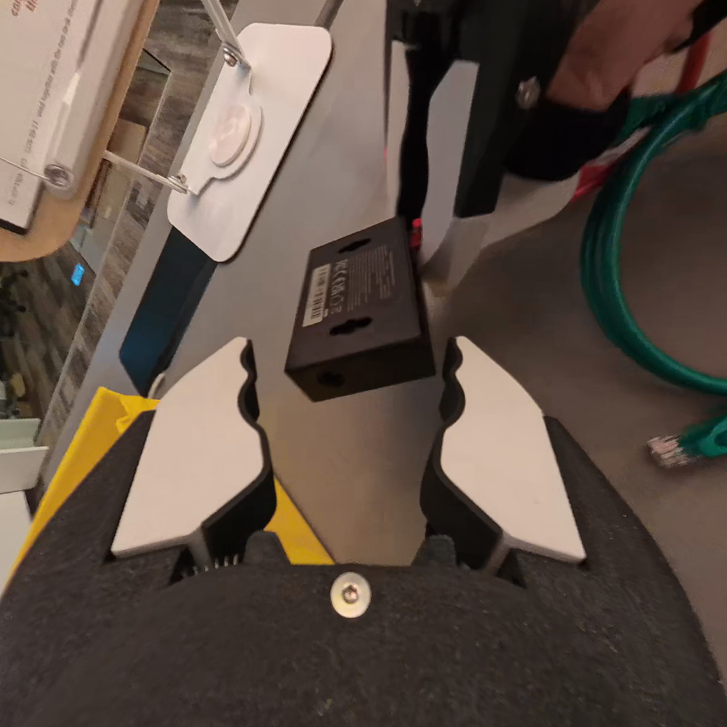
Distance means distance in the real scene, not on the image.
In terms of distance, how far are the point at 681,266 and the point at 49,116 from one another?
34.9 cm

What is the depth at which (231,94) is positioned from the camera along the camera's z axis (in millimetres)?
347

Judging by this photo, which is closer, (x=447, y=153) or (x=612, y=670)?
(x=612, y=670)

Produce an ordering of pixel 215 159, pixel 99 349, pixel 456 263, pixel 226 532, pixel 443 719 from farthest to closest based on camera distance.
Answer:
pixel 99 349, pixel 215 159, pixel 456 263, pixel 226 532, pixel 443 719

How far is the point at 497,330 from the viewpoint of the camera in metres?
0.194

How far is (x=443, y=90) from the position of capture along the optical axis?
0.106 metres

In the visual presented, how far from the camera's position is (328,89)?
283 mm

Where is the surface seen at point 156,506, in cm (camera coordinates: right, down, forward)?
(-4.0, 2.7, 6.4)

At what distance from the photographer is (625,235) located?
167mm

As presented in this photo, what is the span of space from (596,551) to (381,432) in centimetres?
16.8

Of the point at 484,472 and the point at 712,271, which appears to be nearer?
the point at 484,472

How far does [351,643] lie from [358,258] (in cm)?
13.4

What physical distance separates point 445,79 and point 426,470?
11.6 cm

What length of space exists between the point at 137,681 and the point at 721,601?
0.671 feet

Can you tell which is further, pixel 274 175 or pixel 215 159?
pixel 215 159

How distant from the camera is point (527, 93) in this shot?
84 millimetres

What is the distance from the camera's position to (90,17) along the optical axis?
18.2cm

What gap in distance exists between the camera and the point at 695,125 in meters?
0.143

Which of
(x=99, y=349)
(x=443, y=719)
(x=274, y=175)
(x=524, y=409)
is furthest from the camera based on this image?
(x=99, y=349)

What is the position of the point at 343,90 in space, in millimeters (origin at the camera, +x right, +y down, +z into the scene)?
(-16, -226, 273)

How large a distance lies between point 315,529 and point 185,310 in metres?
0.267

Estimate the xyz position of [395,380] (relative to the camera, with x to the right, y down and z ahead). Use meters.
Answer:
(0.012, 0.006, 0.129)

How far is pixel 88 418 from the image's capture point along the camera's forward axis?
0.224 m
